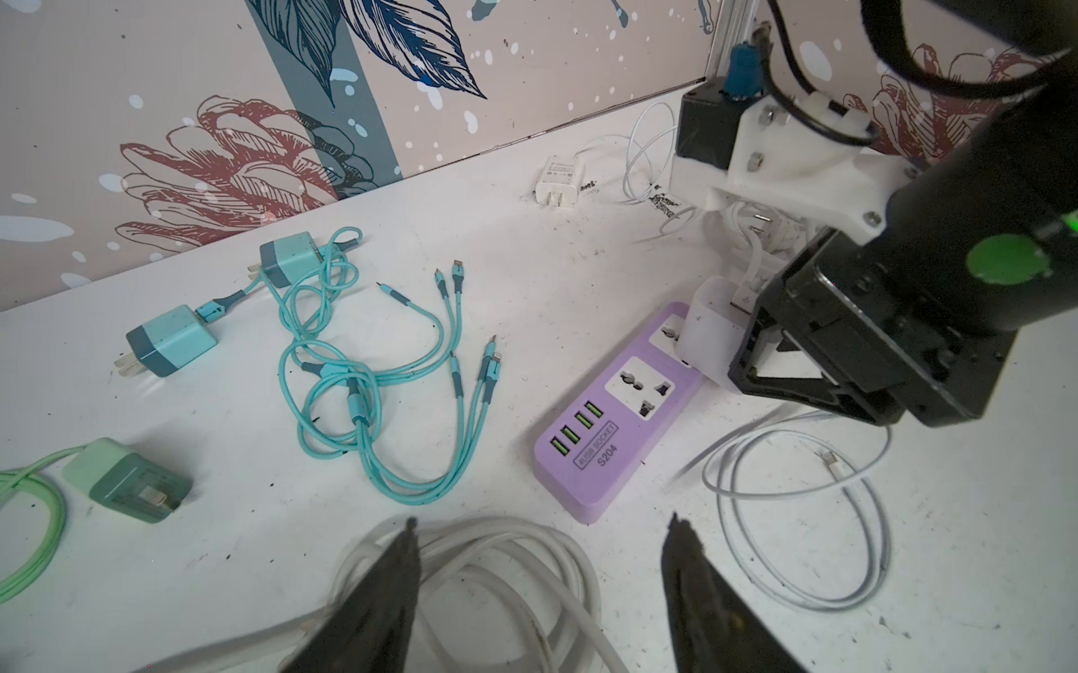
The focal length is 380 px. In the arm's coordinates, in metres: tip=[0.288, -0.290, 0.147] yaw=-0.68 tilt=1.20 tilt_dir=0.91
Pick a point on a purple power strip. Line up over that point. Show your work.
Purple power strip: at (607, 425)
Where the gripper would land: (545, 623)
Error right in the image ≈ 0.040 m
Error up in the image ≈ 0.088 m
Image right, in the arm's axes = (cos(yaw), sin(yaw)) = (cos(-0.68), sin(-0.68)) = (0.778, -0.629)
Image up, in the arm's axes = (-sin(yaw), cos(yaw)) = (0.629, 0.778)
Move = error right × image right + error up × image up = 0.040 × (0.778, -0.629) + 0.088 × (0.629, 0.778) = (0.086, 0.043) m
New position = tip + move = (0.288, -0.290) + (0.086, 0.043) = (0.374, -0.247) m
Distance to move = √(0.086² + 0.043²) = 0.096 m
Lined up to begin with (within 0.02 m)? 0.096 ≥ 0.02, so no
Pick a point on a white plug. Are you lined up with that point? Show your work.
White plug: at (709, 335)
Where the gripper would land: (545, 623)
Error right in the image ≈ 0.103 m
Error up in the image ≈ 0.123 m
Image right, in the arm's axes = (cos(yaw), sin(yaw)) = (cos(-0.68), sin(-0.68)) = (0.778, -0.629)
Image up, in the arm's axes = (-sin(yaw), cos(yaw)) = (0.629, 0.778)
Move = error right × image right + error up × image up = 0.103 × (0.778, -0.629) + 0.123 × (0.629, 0.778) = (0.158, 0.031) m
New position = tip + move = (0.288, -0.290) + (0.158, 0.031) = (0.446, -0.259) m
Distance to move = √(0.158² + 0.031²) = 0.161 m
Lined up (within 0.02 m)? 0.161 ≥ 0.02, so no
